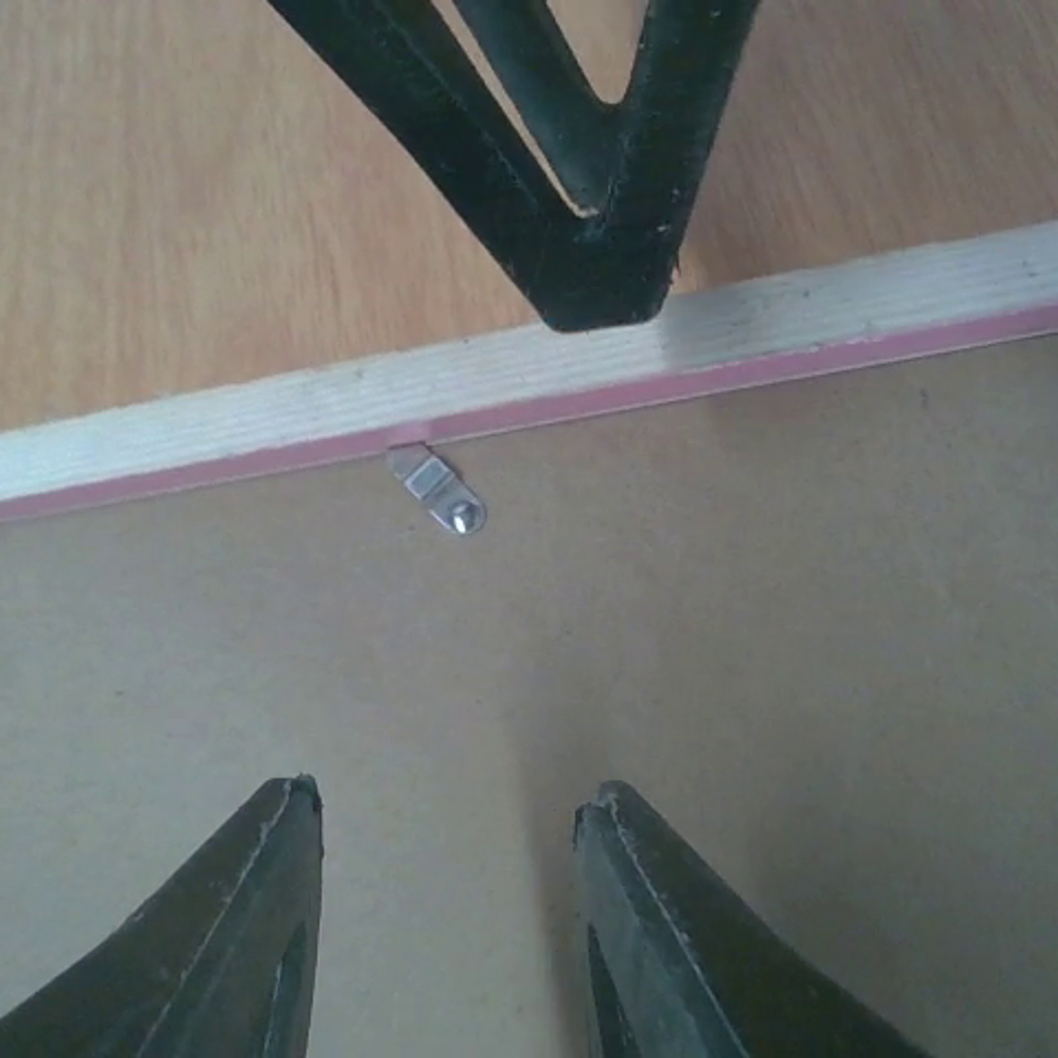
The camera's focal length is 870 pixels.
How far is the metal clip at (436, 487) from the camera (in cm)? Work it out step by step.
Actual size ≈ 2.1 cm
Edges: (400, 448), (477, 530)
Size in the image = √((477 − 400)² + (530 − 448)²) = 112 px
Distance = focal length × actual size ÷ size in the image = 870 × 2.1 ÷ 112 = 16.3 cm
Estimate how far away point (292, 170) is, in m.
0.20
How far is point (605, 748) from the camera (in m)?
0.14
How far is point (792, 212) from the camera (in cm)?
16.9
